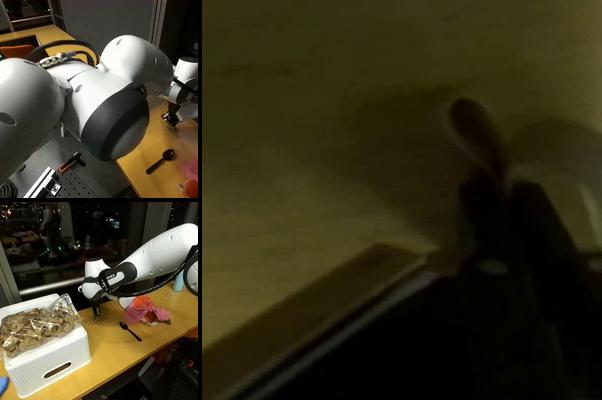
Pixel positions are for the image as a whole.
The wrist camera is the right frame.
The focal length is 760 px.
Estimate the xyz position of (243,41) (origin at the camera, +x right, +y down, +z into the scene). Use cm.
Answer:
(-3.5, -3.5, 16.3)

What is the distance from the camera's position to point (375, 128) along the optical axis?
0.17m

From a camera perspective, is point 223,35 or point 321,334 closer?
point 321,334

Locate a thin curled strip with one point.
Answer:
(577, 159)

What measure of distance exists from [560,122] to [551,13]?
2.5cm

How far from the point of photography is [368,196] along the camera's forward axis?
0.579ft

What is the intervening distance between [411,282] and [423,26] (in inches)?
2.64

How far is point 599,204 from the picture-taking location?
0.534 ft

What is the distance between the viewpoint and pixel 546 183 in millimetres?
159

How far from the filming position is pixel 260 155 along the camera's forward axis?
0.567 ft

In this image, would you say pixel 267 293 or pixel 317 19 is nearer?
pixel 317 19

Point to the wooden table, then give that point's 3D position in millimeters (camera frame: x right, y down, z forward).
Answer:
[208,43], at (-42, -34, 164)

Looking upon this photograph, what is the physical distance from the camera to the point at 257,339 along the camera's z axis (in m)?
0.11

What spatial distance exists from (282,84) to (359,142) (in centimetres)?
2.2

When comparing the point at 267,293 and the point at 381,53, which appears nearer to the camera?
the point at 381,53

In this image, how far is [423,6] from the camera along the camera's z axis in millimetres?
161

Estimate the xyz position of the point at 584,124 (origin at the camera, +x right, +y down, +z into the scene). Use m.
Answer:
(0.041, -0.017, 0.170)

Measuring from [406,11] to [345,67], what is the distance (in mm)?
18

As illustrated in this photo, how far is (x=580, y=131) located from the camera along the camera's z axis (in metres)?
0.17
